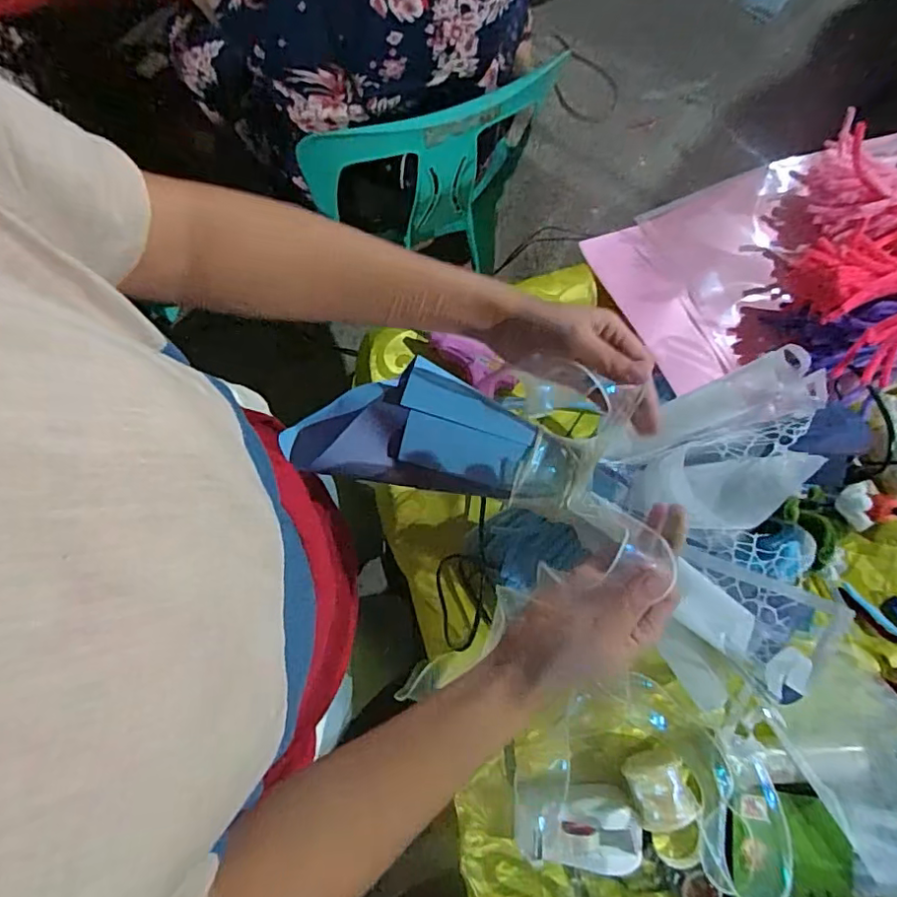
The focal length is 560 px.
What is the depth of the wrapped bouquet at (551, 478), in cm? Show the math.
Opposite edges: (279, 434), (806, 692)
Real size ~ 45.6 cm
Size in the image = sqrt((806 - 279)**2 + (692 - 434)**2) = 587 px
Distance = focal length * real size / size in the image = 560 * 45.6 / 587 = 43.5 cm
